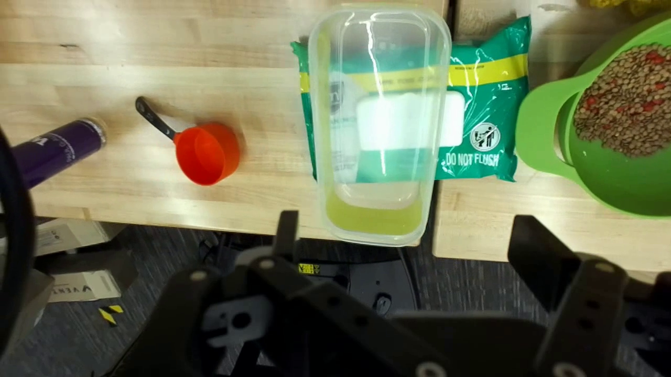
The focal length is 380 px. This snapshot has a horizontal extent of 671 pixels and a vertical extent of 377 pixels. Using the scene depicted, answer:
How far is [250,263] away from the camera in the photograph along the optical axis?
11.5cm

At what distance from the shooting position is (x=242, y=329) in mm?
114

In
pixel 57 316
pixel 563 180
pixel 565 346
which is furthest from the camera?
pixel 57 316

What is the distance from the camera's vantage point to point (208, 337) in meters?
0.103

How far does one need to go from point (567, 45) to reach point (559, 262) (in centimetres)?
35.2

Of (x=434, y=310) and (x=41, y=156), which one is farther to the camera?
(x=434, y=310)

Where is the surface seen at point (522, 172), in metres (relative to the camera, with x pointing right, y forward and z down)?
(0.223, 0.459, -0.020)

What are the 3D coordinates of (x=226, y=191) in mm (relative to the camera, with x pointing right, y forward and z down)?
(-152, 531, 4)

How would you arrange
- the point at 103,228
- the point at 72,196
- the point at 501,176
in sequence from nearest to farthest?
the point at 501,176 → the point at 72,196 → the point at 103,228

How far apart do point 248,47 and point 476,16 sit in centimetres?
24.6

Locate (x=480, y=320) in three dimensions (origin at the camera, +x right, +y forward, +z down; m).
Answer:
(0.036, 0.095, 0.032)

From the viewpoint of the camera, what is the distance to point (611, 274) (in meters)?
0.112

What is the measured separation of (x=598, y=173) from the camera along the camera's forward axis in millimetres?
400

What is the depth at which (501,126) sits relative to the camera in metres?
0.399

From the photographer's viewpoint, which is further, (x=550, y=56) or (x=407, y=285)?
(x=407, y=285)

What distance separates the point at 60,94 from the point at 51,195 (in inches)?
6.61

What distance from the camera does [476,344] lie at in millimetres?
87

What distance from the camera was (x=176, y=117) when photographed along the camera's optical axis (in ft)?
1.603

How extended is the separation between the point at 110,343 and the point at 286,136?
7.836 feet

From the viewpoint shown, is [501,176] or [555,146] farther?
[501,176]

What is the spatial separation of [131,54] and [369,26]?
295 millimetres

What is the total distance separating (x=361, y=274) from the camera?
1540 millimetres

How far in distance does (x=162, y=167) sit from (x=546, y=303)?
0.507m
